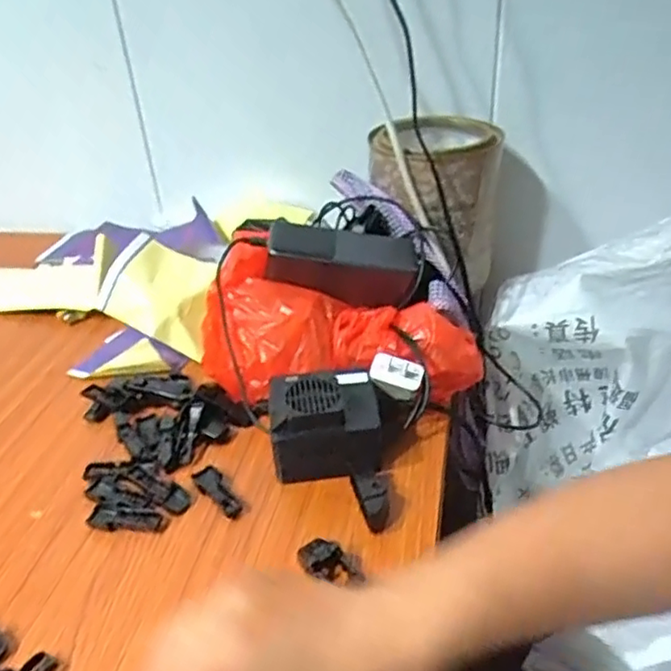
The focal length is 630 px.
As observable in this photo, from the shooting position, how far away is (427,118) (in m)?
0.670

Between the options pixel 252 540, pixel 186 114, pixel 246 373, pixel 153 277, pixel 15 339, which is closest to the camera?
pixel 252 540

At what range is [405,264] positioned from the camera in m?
0.546

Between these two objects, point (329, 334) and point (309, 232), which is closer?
point (329, 334)

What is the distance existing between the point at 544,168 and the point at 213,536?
1.691 feet

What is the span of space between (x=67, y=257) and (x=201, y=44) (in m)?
0.296

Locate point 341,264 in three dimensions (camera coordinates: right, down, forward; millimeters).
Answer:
(5, -61, 544)

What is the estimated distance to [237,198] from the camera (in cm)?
76.1

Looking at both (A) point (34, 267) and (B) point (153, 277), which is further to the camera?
(A) point (34, 267)

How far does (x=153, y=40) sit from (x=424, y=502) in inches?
22.08

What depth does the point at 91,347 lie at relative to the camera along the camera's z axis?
624 millimetres

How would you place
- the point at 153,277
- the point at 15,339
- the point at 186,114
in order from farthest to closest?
the point at 186,114
the point at 15,339
the point at 153,277

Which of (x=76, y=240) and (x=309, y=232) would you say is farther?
(x=76, y=240)

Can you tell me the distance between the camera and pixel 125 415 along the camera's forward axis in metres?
0.505

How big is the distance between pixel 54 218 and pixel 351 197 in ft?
1.595

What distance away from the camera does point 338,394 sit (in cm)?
44.4

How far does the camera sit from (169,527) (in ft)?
1.396

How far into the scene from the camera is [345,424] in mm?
433

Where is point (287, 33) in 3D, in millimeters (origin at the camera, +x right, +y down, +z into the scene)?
(-45, -281, 587)

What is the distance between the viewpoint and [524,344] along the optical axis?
0.648 meters

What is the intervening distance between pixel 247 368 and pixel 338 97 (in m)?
0.277

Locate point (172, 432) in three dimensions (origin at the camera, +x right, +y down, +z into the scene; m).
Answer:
(-0.125, 0.074, 0.484)

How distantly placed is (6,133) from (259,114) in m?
0.385
